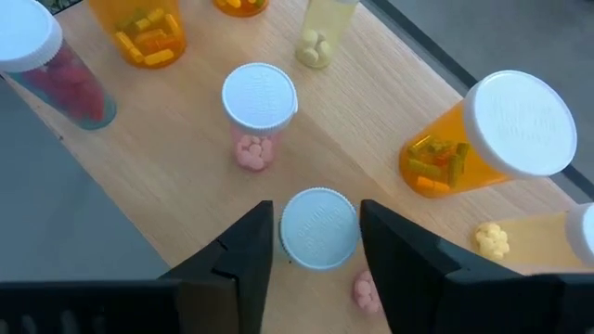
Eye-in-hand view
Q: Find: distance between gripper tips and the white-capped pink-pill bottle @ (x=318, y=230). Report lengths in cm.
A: 1.1 cm.
